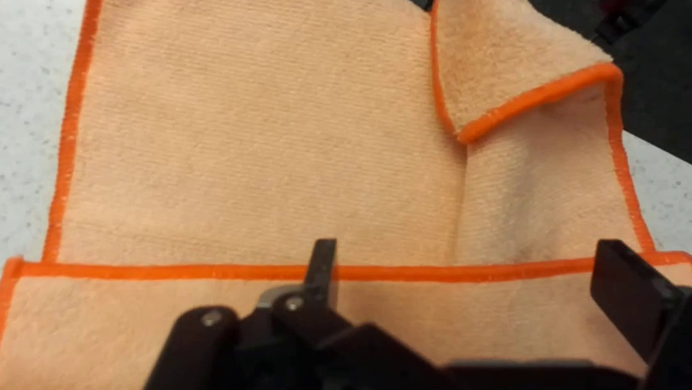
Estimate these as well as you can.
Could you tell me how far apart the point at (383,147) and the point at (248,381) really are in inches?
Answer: I get 4.5in.
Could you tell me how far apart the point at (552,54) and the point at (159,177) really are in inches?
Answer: I get 6.3in.
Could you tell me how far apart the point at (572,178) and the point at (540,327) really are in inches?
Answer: I get 2.5in.
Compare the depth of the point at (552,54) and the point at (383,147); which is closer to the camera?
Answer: The point at (552,54), I think.
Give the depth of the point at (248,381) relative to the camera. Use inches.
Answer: Around 4.5in.
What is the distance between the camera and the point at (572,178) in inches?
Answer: The camera is 7.7in from the point at (572,178).
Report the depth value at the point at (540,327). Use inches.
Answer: That's 7.4in.
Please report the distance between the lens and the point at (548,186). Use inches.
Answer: 7.7in, roughly.
